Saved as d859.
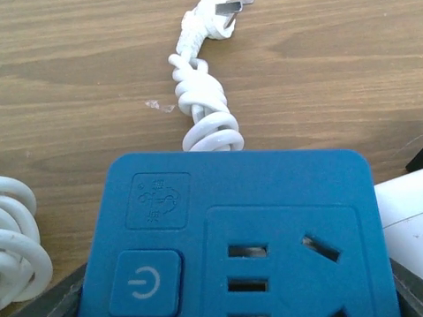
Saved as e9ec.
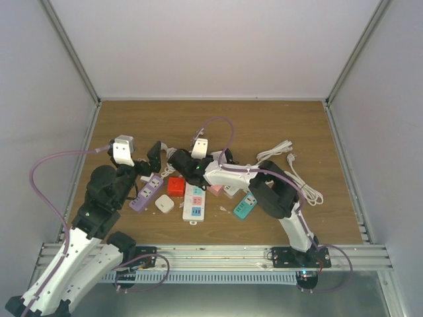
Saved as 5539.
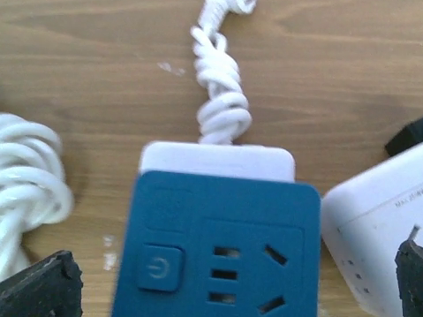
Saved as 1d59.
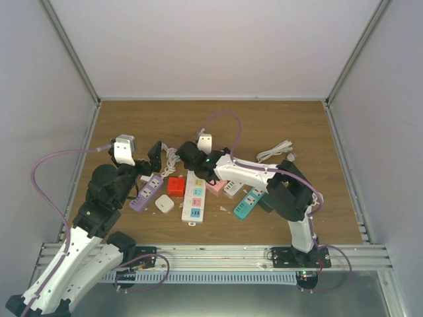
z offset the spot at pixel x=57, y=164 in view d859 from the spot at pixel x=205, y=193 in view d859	4.9 inches
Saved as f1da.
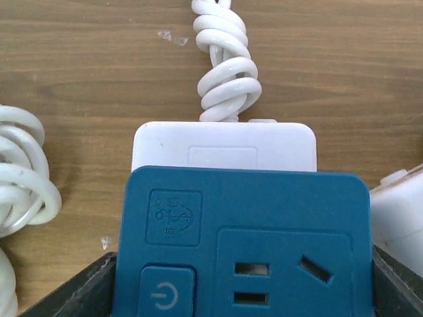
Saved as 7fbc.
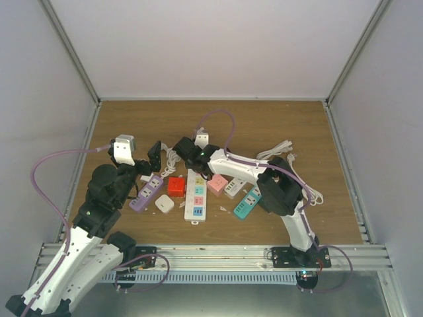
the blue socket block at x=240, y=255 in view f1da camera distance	3.2 inches
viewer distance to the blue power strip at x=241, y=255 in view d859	2.7 inches
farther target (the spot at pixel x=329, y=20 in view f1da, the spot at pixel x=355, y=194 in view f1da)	The spot at pixel x=329, y=20 in view f1da
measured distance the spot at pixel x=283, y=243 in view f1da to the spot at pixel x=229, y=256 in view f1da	0.5 inches
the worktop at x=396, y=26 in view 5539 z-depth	8.6 inches
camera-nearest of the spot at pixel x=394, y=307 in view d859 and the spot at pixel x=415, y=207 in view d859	The spot at pixel x=394, y=307 in view d859
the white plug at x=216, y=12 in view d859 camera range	8.1 inches
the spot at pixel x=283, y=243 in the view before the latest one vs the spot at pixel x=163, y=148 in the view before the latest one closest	The spot at pixel x=283, y=243 in the view before the latest one
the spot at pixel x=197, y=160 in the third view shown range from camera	6.8 inches
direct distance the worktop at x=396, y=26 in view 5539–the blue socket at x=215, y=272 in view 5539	8.2 inches
